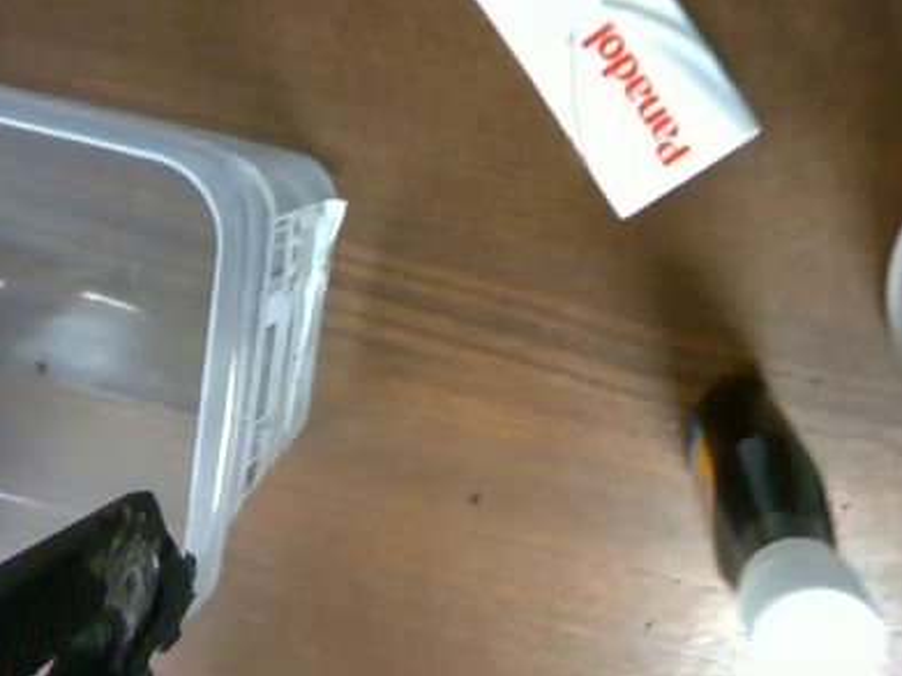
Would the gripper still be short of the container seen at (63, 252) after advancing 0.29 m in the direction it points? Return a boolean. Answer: false
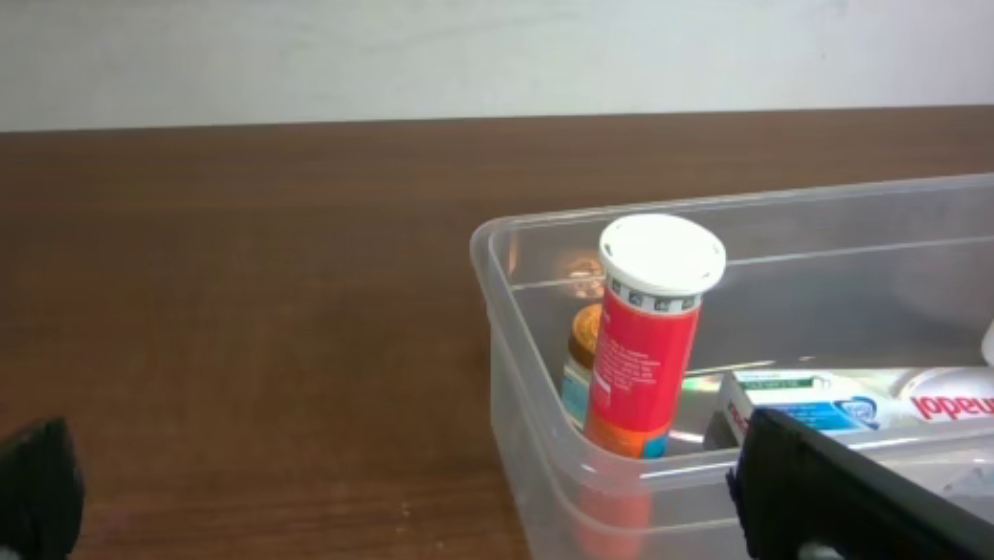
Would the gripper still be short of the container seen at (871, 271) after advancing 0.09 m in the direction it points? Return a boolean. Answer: true
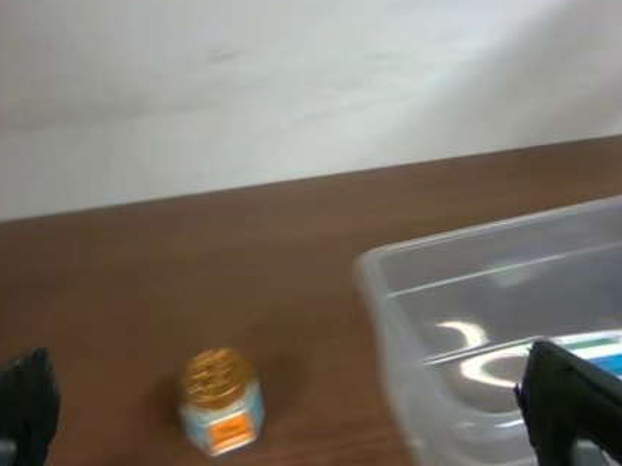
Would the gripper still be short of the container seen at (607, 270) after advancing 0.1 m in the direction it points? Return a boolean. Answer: true
